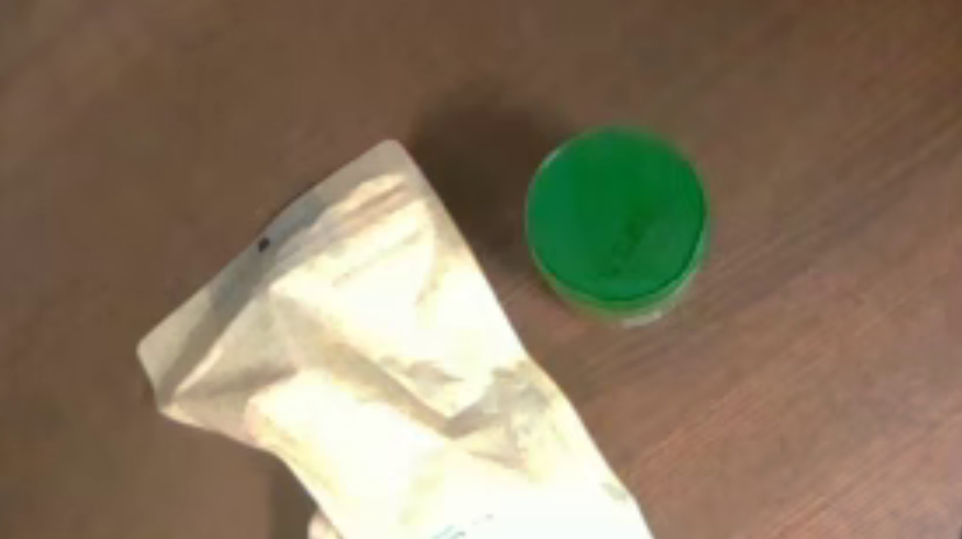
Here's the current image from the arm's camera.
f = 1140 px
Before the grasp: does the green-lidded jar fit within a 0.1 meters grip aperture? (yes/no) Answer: yes
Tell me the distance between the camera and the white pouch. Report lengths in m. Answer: The camera is 0.471 meters from the white pouch.
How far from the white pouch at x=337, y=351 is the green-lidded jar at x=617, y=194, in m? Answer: It's about 0.136 meters.
